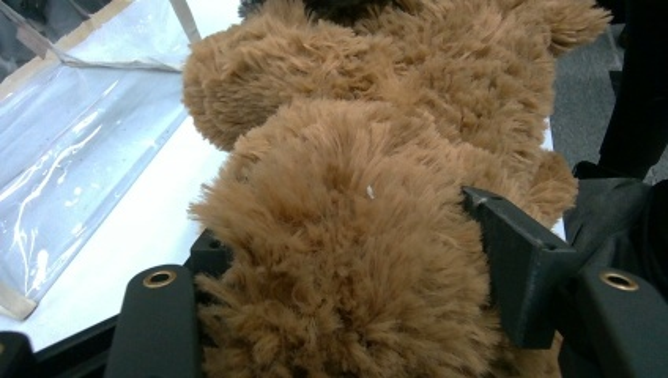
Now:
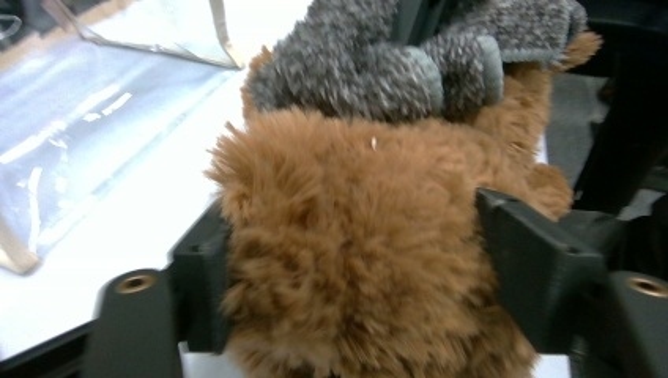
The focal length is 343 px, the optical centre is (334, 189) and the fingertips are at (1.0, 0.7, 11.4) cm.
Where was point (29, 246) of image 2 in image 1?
[24, 291]
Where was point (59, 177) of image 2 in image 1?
[50, 214]
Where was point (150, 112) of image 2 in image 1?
[134, 134]
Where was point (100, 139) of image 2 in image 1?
[87, 169]
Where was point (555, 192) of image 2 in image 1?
[557, 186]
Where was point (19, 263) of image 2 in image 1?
[15, 311]
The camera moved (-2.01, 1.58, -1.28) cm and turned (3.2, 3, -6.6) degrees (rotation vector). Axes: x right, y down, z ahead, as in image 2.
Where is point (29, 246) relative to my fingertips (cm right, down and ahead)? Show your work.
Same point in image 1: (24, 291)
Lens distortion: small
Without the rotation = (24, 291) rotated by (-3.2, -3, 6.6) degrees = (-27, 278)
Parallax in x = -27 − 29 = -56 px
Pixels from centre = -27 − 334 = -361 px
Depth = (focal length × move right − pixels from centre × move ahead) ÷ parallax = (343 × (-2.01) − (-361) × (-1.28)) ÷ (-56) = (-689.43 − 462.08) ÷ (-56) = -1151.51 ÷ (-56) = 20.6 cm
Right of the camera ≈ -18.5 cm
Down from the camera ≈ 3.5 cm
Offset = (right, down, depth) − fingertips = (-18.5, 3.5, 20.6) − (1.0, 0.7, 11.4) = (-19.5, 2.8, 9.2) cm
Is that point where the fingertips would close? no
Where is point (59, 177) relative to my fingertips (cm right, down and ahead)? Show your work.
Same point in image 1: (50, 214)
Lens distortion: small
Without the rotation = (50, 214) rotated by (-3.2, -3, 6.6) degrees = (15, 199)
Parallax in x = 15 − 59 = -44 px
Pixels from centre = 15 − 334 = -319 px
Depth = (focal length × move right − pixels from centre × move ahead) ÷ parallax = (343 × (-2.01) − (-319) × (-1.28)) ÷ (-44) = (-689.43 − 408.32) ÷ (-44) = -1097.75 ÷ (-44) = 24.9 cm
Right of the camera ≈ -20.2 cm
Down from the camera ≈ -0.9 cm
Offset = (right, down, depth) − fingertips = (-20.2, -0.9, 24.9) − (1.0, 0.7, 11.4) = (-21.2, -1.6, 13.5) cm
Is that point where the fingertips would close? no
